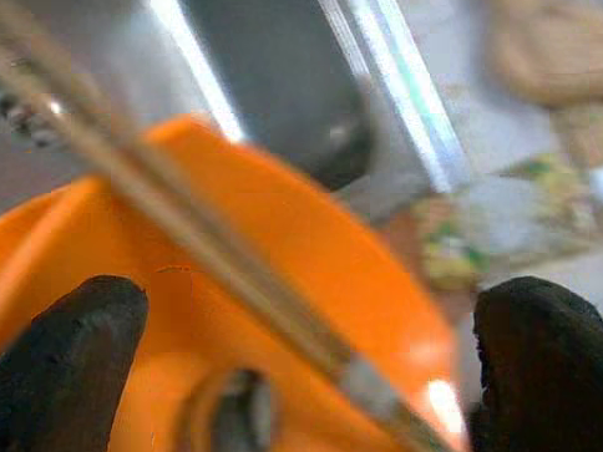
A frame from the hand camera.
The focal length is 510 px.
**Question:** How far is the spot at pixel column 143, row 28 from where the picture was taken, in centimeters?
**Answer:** 48.5

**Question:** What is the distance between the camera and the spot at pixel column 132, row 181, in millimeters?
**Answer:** 107

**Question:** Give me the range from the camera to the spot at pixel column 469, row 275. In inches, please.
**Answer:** 15.7

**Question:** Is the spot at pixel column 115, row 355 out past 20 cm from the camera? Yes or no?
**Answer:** no

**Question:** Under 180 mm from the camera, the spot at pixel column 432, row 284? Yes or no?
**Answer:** no

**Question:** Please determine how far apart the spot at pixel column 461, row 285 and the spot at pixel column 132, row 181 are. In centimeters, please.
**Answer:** 35.3

